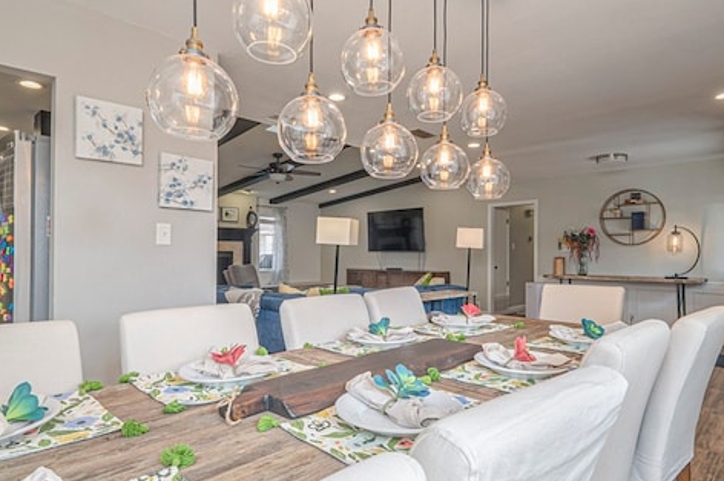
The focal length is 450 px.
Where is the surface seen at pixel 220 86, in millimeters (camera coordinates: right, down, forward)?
(-478, -520, 1540)

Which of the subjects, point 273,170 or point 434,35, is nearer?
point 434,35

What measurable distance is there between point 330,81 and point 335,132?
1.71 meters

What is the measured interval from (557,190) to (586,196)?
1.49 ft

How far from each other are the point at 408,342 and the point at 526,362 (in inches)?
21.6

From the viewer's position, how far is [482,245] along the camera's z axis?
7.00 metres

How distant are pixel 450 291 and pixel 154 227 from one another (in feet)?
11.4

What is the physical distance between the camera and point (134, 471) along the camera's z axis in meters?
0.83

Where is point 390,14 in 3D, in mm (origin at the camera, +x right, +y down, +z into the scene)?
(144, -1146, 2300)

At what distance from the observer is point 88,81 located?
7.94ft

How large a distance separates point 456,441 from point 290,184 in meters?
9.18

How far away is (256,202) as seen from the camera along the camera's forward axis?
10346 mm

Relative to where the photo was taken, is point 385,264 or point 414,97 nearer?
point 414,97

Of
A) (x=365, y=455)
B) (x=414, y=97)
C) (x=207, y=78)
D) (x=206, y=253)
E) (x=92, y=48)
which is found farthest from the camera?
(x=206, y=253)

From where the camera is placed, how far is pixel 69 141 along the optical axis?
2356 mm

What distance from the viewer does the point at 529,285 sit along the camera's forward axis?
586 centimetres

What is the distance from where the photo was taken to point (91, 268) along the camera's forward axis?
2411 millimetres

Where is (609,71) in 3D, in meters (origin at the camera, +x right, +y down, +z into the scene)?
(1.71, -1.17, 3.10)

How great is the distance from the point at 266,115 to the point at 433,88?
271 cm

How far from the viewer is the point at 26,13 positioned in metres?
2.22

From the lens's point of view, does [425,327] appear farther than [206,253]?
No

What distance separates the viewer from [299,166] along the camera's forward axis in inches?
319

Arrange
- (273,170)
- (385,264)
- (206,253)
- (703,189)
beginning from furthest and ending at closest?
1. (385,264)
2. (273,170)
3. (703,189)
4. (206,253)
